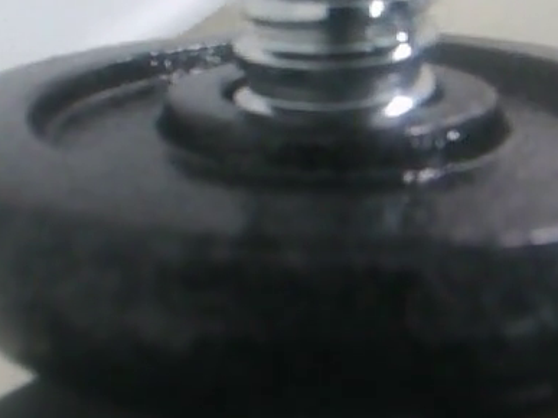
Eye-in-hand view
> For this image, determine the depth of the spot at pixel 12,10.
253 millimeters
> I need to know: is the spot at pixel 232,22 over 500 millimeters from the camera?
no
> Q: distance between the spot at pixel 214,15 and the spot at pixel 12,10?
72 millimeters
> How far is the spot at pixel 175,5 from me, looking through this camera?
250 millimeters
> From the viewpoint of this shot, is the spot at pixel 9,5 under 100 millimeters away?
no
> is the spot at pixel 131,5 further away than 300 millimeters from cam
no
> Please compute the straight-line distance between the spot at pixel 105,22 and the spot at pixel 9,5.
35 millimeters
